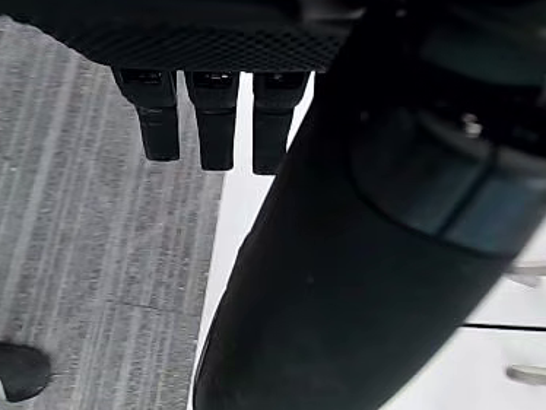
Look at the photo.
Query: For pixel (343, 244) and pixel (508, 307), whose distance to the camera is larger?
Result: pixel (508, 307)
Query: For pixel (535, 324) and pixel (282, 364), whose distance to the camera is larger?
Result: pixel (535, 324)
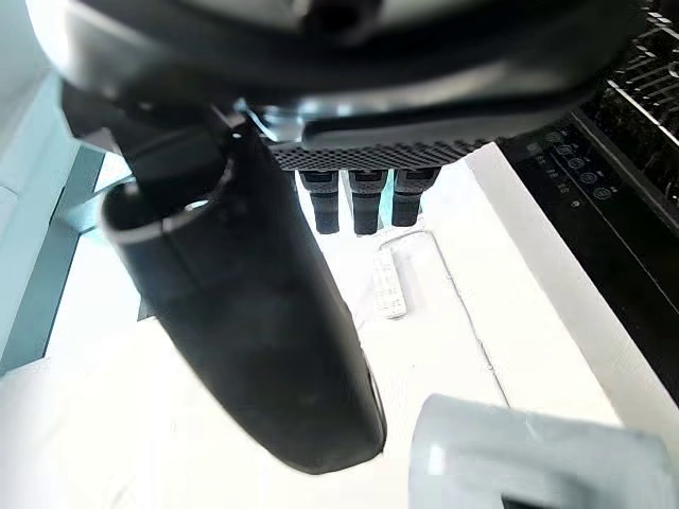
Query: For pixel (151, 200) and pixel (372, 417), whose distance to the camera is larger?
Result: pixel (372, 417)
Query: For pixel (289, 382) and pixel (537, 196), whose distance to the camera is larger?
Result: pixel (537, 196)
